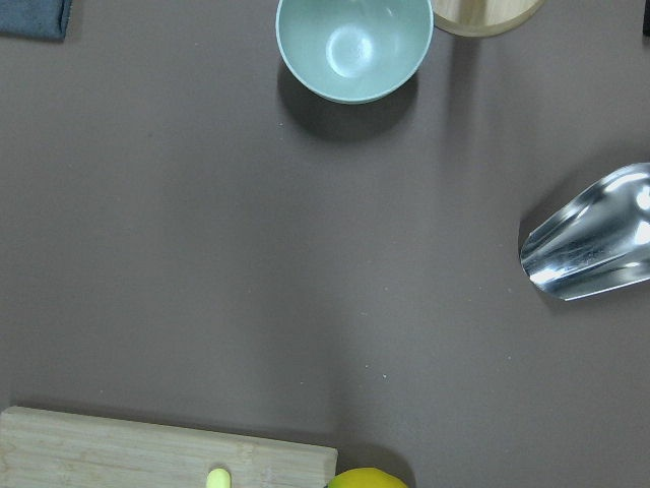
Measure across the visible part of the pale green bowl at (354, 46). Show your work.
Physical span ≈ 12.6 cm
Opposite edges: (279, 52), (427, 52)
Apparent span = 427 - 279 = 148 px
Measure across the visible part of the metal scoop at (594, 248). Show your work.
Physical span ≈ 8.9 cm
Opposite edges: (580, 193), (606, 290)
Apparent span = √((606 - 580)² + (290 - 193)²) = 100 px
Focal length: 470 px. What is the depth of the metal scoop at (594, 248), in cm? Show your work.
Distance from the camera = focal length · physical span / apparent span = 470 · 8.9 / 100 = 41.8 cm
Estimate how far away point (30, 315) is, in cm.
47.0
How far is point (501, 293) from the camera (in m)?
0.441
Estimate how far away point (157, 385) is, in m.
0.460
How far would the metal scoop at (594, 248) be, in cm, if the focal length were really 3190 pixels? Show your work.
Distance from the camera = focal length · physical span / apparent span = 3190 · 8.9 / 100 = 283.9 cm
